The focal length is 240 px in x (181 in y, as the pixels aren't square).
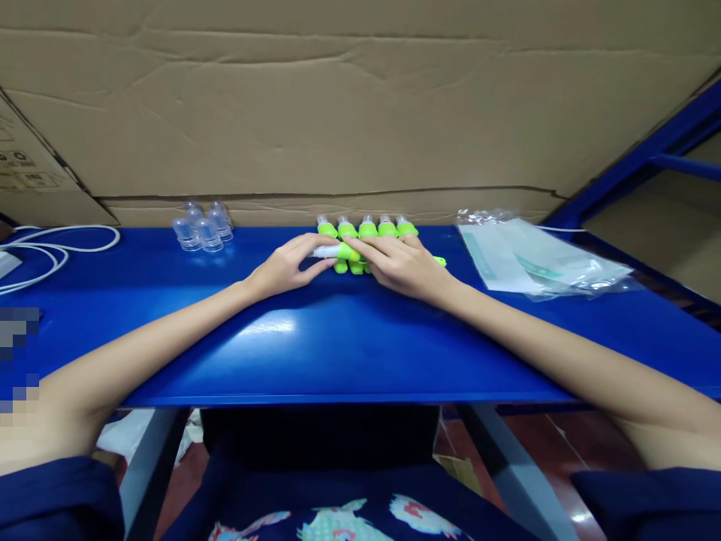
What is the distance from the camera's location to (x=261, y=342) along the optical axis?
0.27 m

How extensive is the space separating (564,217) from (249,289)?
65.0 centimetres

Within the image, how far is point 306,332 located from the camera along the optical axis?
11.42 inches

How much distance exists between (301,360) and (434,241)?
18.09 inches

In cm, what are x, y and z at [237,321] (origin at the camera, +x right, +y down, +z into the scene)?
(-15.8, 8.7, 27.9)

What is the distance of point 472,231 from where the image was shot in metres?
0.53

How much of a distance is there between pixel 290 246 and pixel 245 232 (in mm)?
228

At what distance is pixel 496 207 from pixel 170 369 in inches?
25.19

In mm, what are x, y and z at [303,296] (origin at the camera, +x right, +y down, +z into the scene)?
(-84, 49, 338)

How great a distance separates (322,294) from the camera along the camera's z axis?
34.7 centimetres

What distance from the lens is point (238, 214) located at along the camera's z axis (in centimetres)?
42.8

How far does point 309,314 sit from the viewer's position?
0.32m

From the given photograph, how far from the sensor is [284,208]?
0.44 m

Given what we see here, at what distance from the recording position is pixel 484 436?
0.42m

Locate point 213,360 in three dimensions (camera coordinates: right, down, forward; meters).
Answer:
(-0.162, 0.135, 0.232)

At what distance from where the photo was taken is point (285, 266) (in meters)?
0.28
